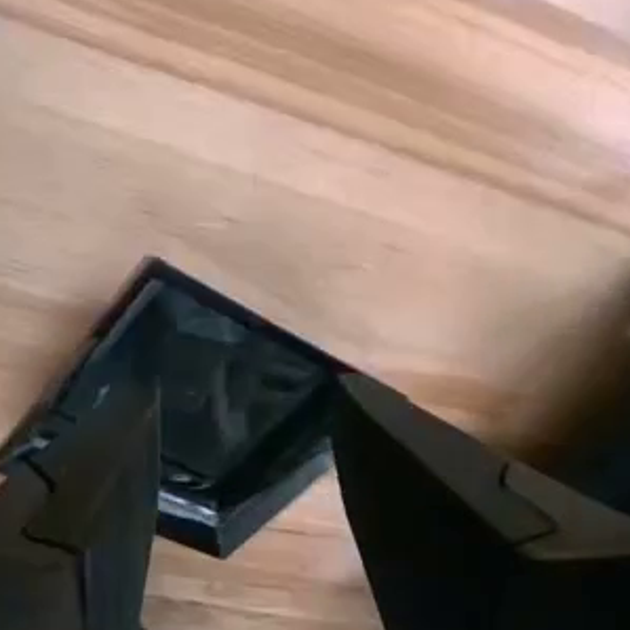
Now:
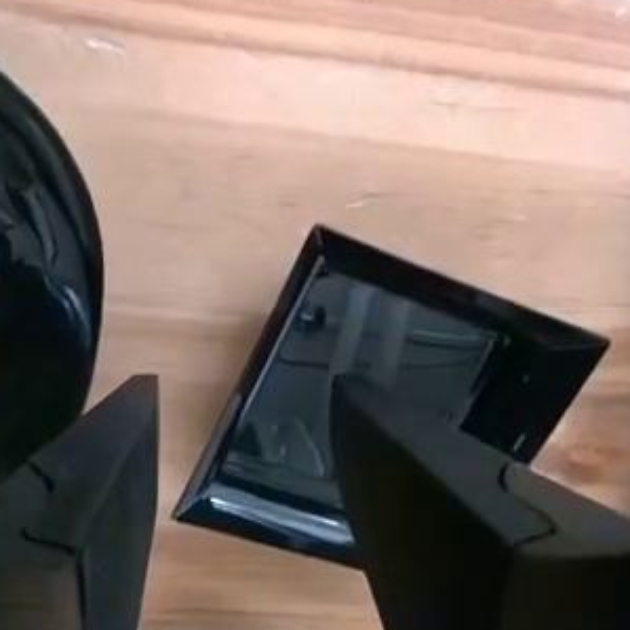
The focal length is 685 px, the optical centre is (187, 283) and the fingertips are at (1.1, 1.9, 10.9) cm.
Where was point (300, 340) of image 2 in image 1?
[125, 342]
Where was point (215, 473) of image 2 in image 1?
[39, 429]
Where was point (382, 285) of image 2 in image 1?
[215, 309]
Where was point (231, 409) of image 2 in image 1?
[60, 379]
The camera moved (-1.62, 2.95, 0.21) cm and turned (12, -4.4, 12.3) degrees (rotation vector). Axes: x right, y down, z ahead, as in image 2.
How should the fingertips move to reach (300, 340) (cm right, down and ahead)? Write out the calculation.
Same point in image 1: (125, 342)
Lens distortion: small
Corrected for the turn = (125, 342) rotated by (-12, 4.4, -12.3) degrees = (206, 497)
Disparity in y = 497 - 340 = 157 px
Pixels from centre = 497 - 283 = 214 px
Depth = (focal length * move down - pixels from centre * move ahead) / disparity = (685 * 2.95 - 214 * 0.21) / 157 = (2020.75 - 44.94) / 157 = 1975.81 / 157 = 12.6 cm
Right of the camera = (x - centre x) * depth / focal length = (300 - 187) * 12.6 / 685 = 2.1 cm
Down from the camera = (y - centre y) * depth / focal length = (340 - 283) * 12.6 / 685 = 1.0 cm
From the fingertips = (right, down, depth) - fingertips = (2.1, 1.0, 12.6) - (1.1, 1.9, 10.9) = (1.0, -0.9, 1.7) cm
Between the fingers? no
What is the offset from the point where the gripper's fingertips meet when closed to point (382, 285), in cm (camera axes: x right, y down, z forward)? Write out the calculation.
Same point in image 1: (215, 309)
Lens distortion: small
Corrected for the turn = (215, 309) rotated by (-12, 4.4, -12.3) degrees = (290, 443)
Disparity in y = 443 - 285 = 158 px
Pixels from centre = 443 - 283 = 160 px
Depth = (focal length * move down - pixels from centre * move ahead) / disparity = (685 * 2.95 - 160 * 0.21) / 158 = (2020.75 - 33.6) / 158 = 1987.15 / 158 = 12.6 cm
Right of the camera = (x - centre x) * depth / focal length = (382 - 187) * 12.6 / 685 = 3.6 cm
Down from the camera = (y - centre y) * depth / focal length = (285 - 283) * 12.6 / 685 = 0.0 cm
From the fingertips = (right, down, depth) - fingertips = (3.6, 0.0, 12.6) - (1.1, 1.9, 10.9) = (2.5, -1.9, 1.7) cm
Between the fingers? no
